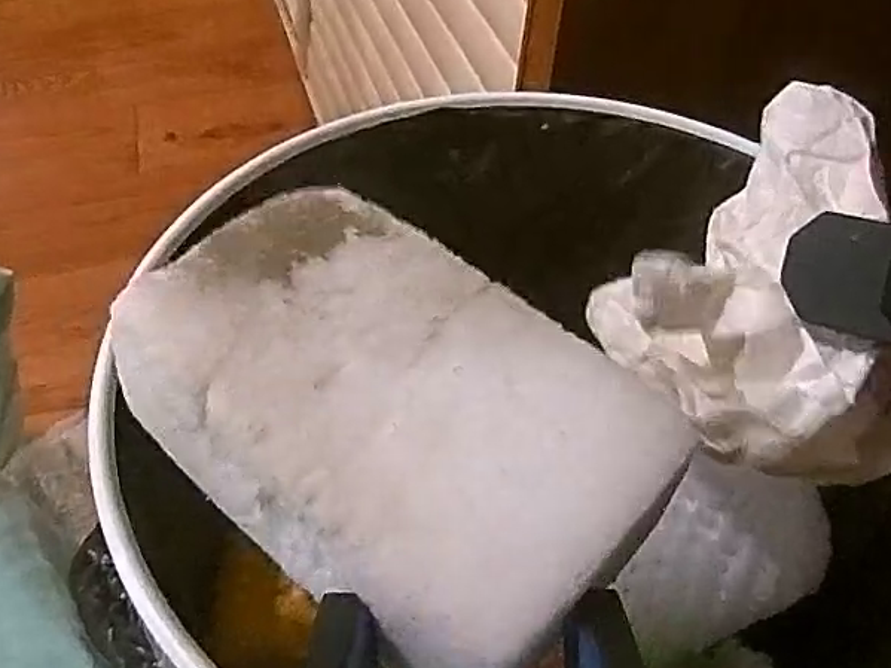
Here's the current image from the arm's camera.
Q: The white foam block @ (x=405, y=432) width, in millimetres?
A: 48
